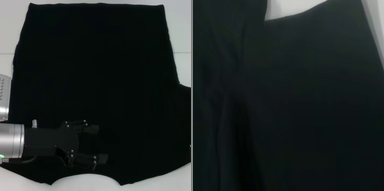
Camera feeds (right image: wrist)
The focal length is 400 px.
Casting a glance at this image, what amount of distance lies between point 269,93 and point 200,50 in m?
0.089

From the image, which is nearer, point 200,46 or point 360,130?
point 360,130

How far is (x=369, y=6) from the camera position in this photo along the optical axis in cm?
24.9

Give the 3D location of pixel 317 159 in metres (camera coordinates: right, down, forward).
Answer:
(0.017, 0.040, 0.249)

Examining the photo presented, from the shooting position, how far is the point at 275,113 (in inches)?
10.73

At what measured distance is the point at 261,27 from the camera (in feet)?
0.973

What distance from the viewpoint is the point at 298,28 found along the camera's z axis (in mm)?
275

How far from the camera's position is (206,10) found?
33.9 centimetres

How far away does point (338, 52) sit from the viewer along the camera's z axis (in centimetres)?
25.5

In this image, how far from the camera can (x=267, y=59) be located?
284 mm

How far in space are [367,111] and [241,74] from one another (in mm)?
102

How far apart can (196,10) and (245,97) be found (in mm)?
109

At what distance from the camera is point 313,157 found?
9.89 inches

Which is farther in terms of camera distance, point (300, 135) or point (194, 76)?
point (194, 76)

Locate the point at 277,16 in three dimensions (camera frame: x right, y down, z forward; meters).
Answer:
(-0.008, -0.058, 0.291)

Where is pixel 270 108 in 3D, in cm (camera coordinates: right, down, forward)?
(-1.2, 0.9, 27.5)

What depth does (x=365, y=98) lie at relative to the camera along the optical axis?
0.239 meters

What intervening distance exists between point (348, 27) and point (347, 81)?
3.4cm

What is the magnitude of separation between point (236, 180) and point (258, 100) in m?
0.058

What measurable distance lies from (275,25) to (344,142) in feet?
0.333

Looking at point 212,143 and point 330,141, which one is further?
point 212,143
